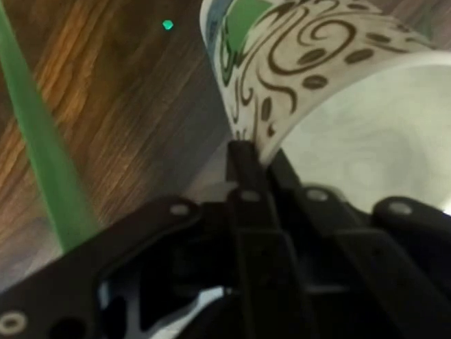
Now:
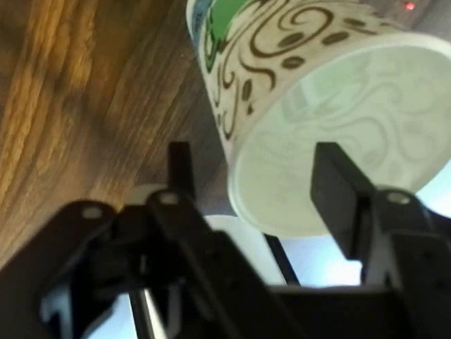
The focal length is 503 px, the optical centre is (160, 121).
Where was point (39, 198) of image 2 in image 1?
[20, 207]
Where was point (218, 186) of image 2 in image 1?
hidden
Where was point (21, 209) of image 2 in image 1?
[3, 215]
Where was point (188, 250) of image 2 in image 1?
on the gripper
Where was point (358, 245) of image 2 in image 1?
on the gripper
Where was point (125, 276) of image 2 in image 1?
on the gripper
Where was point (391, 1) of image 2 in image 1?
hidden
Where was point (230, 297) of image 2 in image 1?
on the gripper
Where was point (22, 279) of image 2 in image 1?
on the gripper
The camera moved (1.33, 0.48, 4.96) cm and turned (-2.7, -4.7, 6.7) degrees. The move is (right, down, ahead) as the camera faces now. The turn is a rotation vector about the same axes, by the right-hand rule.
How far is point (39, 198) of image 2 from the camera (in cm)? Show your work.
Match in image 1: (20, 207)
Lens distortion: small
Without the rotation = (20, 207) rotated by (2.7, 4.7, -6.7) degrees = (74, 194)
Parallax in x = 74 − 39 = 35 px
Pixels from centre = 74 − 160 = -86 px
Depth = (focal length × move right − pixels from centre × move ahead) / parallax = (503 × 1.33 − (-86) × 4.96) / 35 = (668.99 − (-426.56)) / 35 = 1095.55 / 35 = 31.3 cm
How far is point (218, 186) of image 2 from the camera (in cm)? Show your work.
Match in image 1: hidden, so can't triangulate
Depth by eye ≈ 35.0 cm
